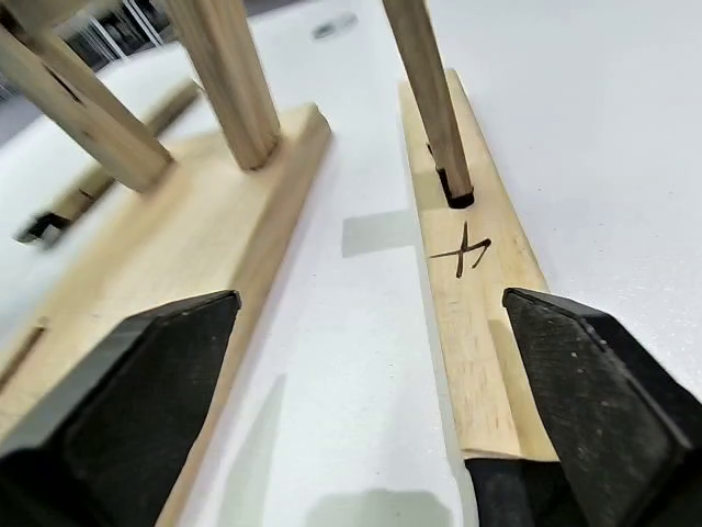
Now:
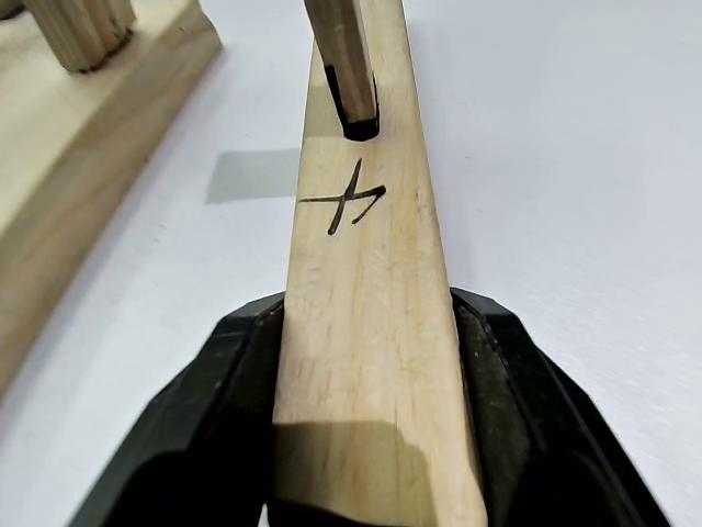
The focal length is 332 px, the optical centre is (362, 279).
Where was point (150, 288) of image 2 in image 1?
[317, 307]
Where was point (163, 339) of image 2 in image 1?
[333, 339]
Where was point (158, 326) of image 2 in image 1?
[328, 331]
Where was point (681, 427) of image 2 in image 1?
out of view
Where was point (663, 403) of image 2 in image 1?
out of view
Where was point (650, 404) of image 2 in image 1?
out of view
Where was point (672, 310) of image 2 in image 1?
out of view
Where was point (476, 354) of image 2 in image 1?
on the gripper
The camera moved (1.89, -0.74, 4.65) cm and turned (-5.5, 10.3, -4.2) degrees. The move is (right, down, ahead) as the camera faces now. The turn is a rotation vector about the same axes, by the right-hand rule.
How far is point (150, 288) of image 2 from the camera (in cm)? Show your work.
Same point in image 1: (317, 307)
Lens distortion: small
Corrected for the turn = (317, 307) rotated by (5.5, -10.3, 4.2) degrees = (253, 270)
Parallax in x = 253 − 150 = 103 px
Pixels from centre = 253 − 362 = -109 px
Depth = (focal length × move right − pixels from centre × move ahead) / parallax = (332 × 1.89 − (-109) × 4.65) / 103 = (627.48 − (-506.85)) / 103 = 1134.33 / 103 = 11.0 cm
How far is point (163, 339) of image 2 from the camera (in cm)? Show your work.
Same point in image 1: (333, 339)
Lens distortion: small
Corrected for the turn = (333, 339) rotated by (5.5, -10.3, 4.2) degrees = (269, 303)
Parallax in x = 269 − 163 = 106 px
Pixels from centre = 269 − 362 = -93 px
Depth = (focal length × move right − pixels from centre × move ahead) / parallax = (332 × 1.89 − (-93) × 4.65) / 106 = (627.48 − (-432.45)) / 106 = 1059.93 / 106 = 10.0 cm
